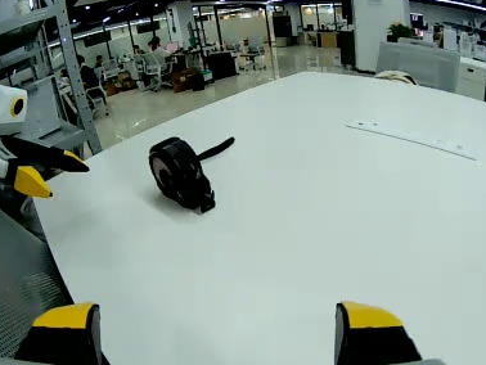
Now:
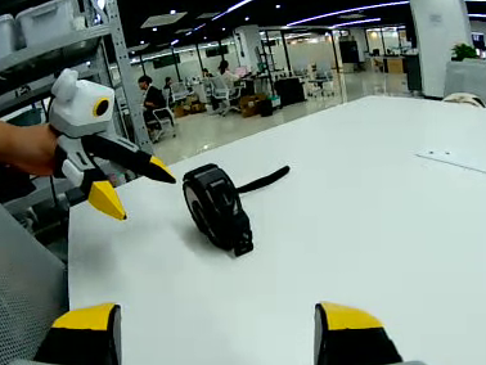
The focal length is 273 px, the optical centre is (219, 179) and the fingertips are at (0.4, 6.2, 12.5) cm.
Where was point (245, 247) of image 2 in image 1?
[209, 204]
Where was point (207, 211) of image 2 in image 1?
[176, 177]
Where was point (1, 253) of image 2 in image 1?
out of view
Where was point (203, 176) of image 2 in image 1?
[170, 148]
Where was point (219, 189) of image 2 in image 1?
[185, 157]
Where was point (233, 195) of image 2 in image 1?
[196, 162]
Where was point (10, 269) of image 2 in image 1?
[3, 249]
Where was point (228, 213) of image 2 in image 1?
[193, 178]
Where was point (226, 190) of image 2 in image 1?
[191, 158]
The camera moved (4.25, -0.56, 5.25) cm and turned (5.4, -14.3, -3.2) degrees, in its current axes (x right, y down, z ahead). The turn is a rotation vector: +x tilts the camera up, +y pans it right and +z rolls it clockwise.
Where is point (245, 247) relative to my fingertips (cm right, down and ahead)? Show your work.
In image 1: (209, 204)
Lens distortion: small
With the camera's turn undone = (209, 204) rotated by (-5.4, 14.3, 3.2) degrees = (276, 233)
Shift in x = 276 - 245 = 31 px
Pixels from centre = 276 - 219 = 57 px
Depth = (focal length · move right - pixels from centre · move ahead) / shift = (273 · 4.25 - 57 · 5.25) / 31 = (1160.25 - 299.25) / 31 = 861 / 31 = 27.8 cm
Right of the camera ≈ 2.7 cm
Down from the camera ≈ 7.1 cm
From the fingertips = (right, down, depth) - fingertips = (2.7, 7.1, 27.8) - (0.4, 6.2, 12.5) = (2.3, 0.9, 15.3) cm
Is that point where the fingertips would close? no
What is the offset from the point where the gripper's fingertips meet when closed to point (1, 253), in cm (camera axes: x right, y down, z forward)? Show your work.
In image 1: out of view, so can't triangulate
Depth by eye ≈ 21.6 cm
Right of the camera ≈ -23.4 cm
Down from the camera ≈ 8.0 cm
From the fingertips = (right, down, depth) - fingertips = (-23.4, 8.0, 21.6) - (0.4, 6.2, 12.5) = (-23.8, 1.8, 9.1) cm
Is that point where the fingertips would close? no
